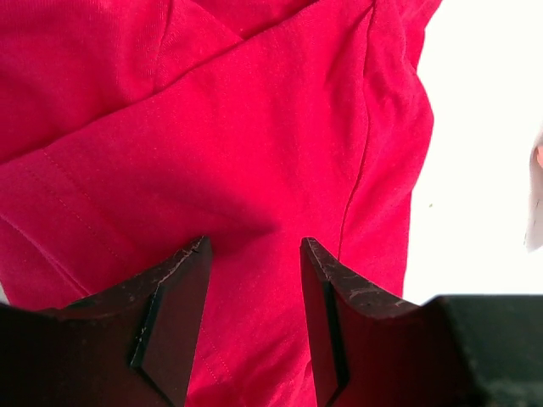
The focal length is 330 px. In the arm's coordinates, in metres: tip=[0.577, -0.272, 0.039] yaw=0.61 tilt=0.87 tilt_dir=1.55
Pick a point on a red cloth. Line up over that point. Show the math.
Red cloth: pixel (257, 125)
Going straight down, the gripper lands at: (238, 236)
Offset right in the image ~ 0.011 m
Offset up in the image ~ 0.052 m
Image right, in the arm's axes = (cos(yaw), sin(yaw)) = (cos(0.61), sin(0.61)) = (0.820, 0.573)
Image up, in the arm's axes = (-sin(yaw), cos(yaw)) = (-0.573, 0.820)
Move = offset right * image right + offset up * image up = 0.011 * (0.820, 0.573) + 0.052 * (-0.573, 0.820) = (-0.021, 0.049) m
New position = tip + move = (0.577, -0.272) + (-0.021, 0.049) = (0.556, -0.223) m
Length of the move = sqrt((-0.021)**2 + 0.049**2) = 0.053 m
Lined up to begin with (within 0.02 m)? 0.053 >= 0.02, so no
